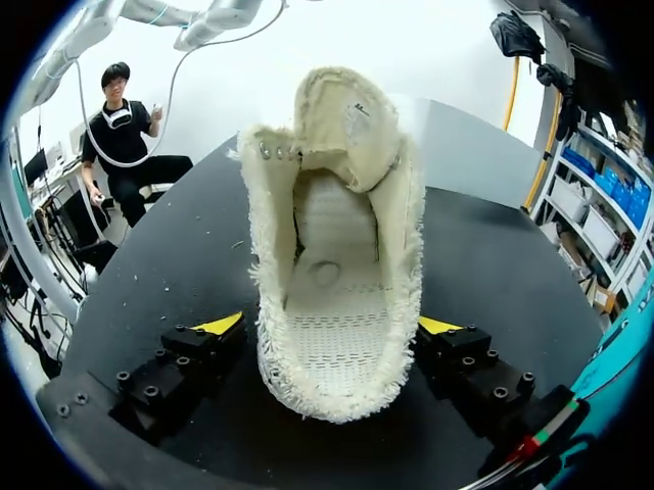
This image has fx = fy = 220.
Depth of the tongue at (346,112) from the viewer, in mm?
About 137 millimetres.
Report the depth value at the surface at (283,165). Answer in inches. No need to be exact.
About 5 inches.
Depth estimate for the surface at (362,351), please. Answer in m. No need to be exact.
About 0.10 metres.
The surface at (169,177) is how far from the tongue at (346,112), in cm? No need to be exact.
About 135 centimetres.
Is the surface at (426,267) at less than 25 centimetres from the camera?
Yes.
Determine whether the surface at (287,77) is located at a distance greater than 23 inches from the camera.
Yes.
